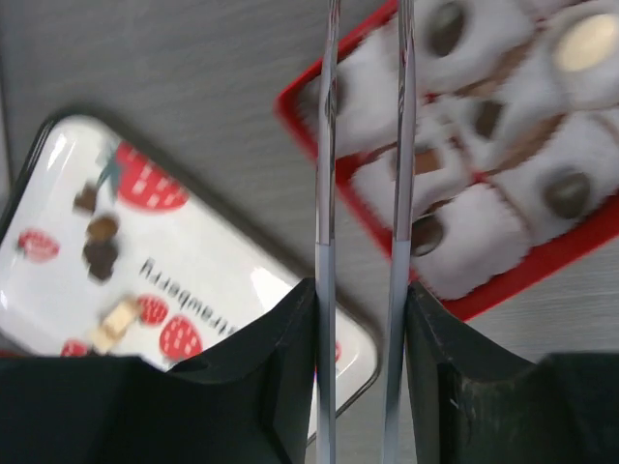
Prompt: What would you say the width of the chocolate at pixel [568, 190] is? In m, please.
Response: 0.033 m

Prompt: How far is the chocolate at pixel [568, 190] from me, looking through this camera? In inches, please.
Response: 11.8 in

